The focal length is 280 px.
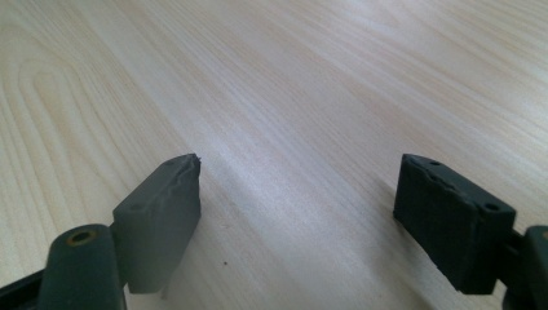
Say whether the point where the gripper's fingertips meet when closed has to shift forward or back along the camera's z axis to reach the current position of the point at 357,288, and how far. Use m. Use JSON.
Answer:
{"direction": "back", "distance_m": 0.020}

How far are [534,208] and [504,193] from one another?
0.01m

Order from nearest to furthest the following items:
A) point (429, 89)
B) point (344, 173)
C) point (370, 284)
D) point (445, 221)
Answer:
1. point (445, 221)
2. point (370, 284)
3. point (344, 173)
4. point (429, 89)

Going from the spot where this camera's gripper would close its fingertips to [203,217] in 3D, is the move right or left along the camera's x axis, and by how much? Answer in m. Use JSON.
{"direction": "left", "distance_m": 0.035}

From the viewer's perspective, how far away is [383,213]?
105mm

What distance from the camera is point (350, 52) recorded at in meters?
0.15

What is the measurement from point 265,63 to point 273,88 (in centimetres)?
1.7

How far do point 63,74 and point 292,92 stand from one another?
0.12 m

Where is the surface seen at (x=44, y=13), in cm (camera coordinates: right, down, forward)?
(-13.4, -8.3, 16.4)

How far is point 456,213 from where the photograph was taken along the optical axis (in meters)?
0.06

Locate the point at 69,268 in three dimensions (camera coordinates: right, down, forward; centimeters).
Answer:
(-3.6, 2.0, 4.9)

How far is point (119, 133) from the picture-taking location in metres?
0.12

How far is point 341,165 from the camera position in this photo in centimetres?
11.4

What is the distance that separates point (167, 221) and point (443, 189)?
0.222 feet

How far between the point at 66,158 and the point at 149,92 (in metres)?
0.04

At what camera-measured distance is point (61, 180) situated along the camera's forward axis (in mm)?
111

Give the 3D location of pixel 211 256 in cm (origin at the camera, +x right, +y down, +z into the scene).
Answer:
(-2.2, 3.5, 9.7)

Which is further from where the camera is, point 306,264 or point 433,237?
point 306,264

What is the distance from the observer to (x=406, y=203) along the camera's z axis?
85 mm

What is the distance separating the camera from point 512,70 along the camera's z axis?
5.53 inches

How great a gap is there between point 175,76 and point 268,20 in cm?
6.4

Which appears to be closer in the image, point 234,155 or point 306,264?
point 306,264

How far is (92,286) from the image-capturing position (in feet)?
0.15

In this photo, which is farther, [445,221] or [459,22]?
[459,22]

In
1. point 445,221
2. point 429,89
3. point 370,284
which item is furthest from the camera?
point 429,89

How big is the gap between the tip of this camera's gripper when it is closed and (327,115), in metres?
0.03

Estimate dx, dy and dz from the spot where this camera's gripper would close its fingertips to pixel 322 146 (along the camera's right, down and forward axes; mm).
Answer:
(12, -10, 7)
